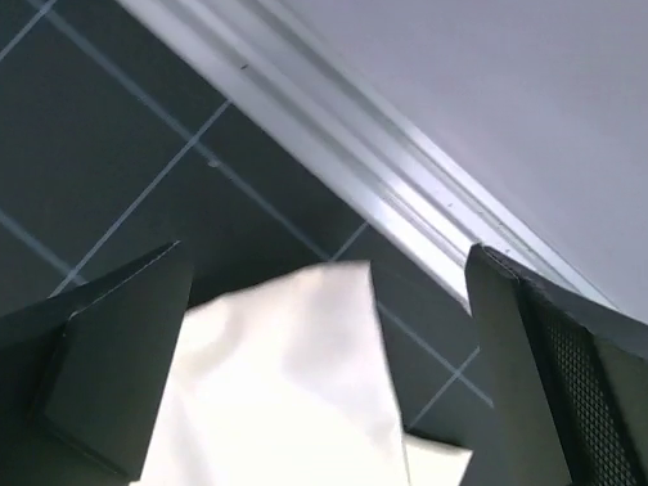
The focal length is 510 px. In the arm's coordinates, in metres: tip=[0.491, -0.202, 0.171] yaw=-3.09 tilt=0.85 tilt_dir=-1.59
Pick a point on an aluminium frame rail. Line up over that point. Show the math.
Aluminium frame rail: pixel (309, 121)
Spot straight below the gripper: (309, 221)
Gap right in the image ≈ 0.000 m
Gap up in the image ≈ 0.060 m
Image right, in the arm's axes = (cos(yaw), sin(yaw)) = (cos(-3.09), sin(-3.09)) = (-0.999, -0.052)
Image up, in the arm's axes = (-sin(yaw), cos(yaw)) = (0.052, -0.999)
Move = gap right * image right + gap up * image up = 0.000 * (-0.999, -0.052) + 0.060 * (0.052, -0.999) = (0.003, -0.060) m
New position = tip + move = (0.491, -0.202) + (0.003, -0.060) = (0.494, -0.262) m
Distance to move = sqrt(0.003^2 + (-0.060)^2) = 0.060 m
Already lined up (within 0.02 m)? 0.060 >= 0.02, so no
